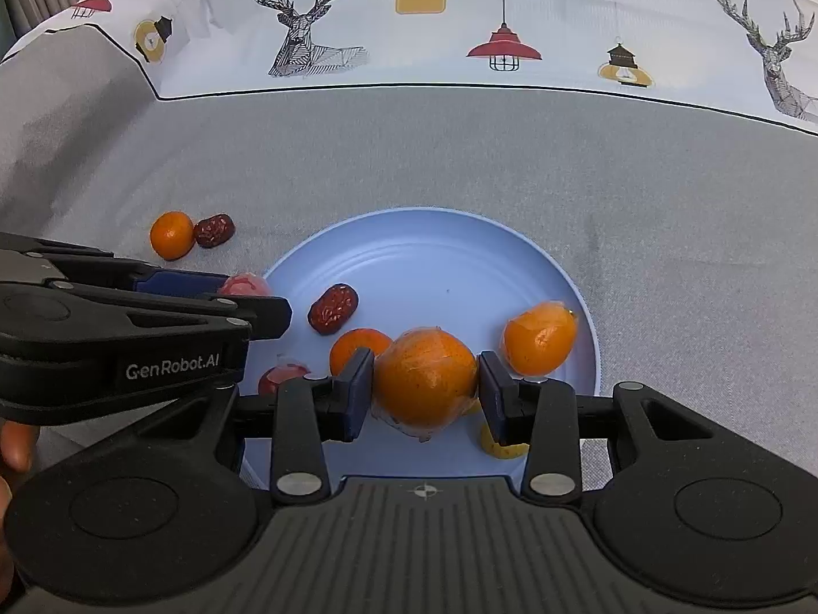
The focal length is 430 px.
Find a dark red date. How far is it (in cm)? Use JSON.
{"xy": [336, 305], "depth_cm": 24.6}
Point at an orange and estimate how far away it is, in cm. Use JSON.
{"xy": [537, 339], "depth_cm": 20.7}
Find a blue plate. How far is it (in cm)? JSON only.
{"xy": [457, 271], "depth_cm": 26.7}
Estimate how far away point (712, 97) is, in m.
0.384
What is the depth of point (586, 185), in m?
0.314
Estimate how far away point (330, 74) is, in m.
0.446
